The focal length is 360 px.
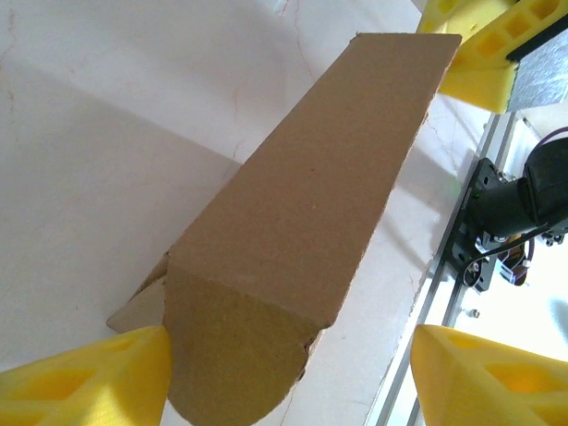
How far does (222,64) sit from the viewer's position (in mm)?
328

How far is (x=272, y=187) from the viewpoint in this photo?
103 millimetres

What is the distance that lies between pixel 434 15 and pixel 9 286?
10.64 inches

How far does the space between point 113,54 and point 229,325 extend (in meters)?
0.269

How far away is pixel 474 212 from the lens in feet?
1.442

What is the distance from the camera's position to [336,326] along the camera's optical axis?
11.89 inches

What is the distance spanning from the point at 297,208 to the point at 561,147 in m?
0.391

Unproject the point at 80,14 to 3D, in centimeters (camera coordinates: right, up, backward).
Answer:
(-15.5, 15.2, -27.3)

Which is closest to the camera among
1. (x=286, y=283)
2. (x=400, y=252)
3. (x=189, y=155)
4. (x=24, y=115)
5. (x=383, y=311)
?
(x=286, y=283)

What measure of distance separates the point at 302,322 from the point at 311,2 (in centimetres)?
44.7

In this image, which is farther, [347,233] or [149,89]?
[149,89]

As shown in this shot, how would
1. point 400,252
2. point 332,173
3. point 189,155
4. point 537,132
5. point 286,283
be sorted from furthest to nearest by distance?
point 537,132, point 400,252, point 189,155, point 332,173, point 286,283

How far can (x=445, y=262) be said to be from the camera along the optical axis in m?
0.404

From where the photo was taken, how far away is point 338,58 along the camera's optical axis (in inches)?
6.08

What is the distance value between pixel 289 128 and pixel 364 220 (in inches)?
1.79

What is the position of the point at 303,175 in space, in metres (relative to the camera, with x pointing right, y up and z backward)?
(0.006, 0.011, -0.106)

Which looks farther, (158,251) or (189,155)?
(189,155)

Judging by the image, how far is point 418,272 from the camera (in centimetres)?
37.4

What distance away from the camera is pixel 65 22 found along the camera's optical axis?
0.265 meters

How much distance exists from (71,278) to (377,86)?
0.201 metres

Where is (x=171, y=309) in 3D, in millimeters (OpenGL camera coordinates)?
(-28, -24, -91)

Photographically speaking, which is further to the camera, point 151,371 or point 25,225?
point 25,225

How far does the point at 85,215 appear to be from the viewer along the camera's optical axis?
0.231 meters
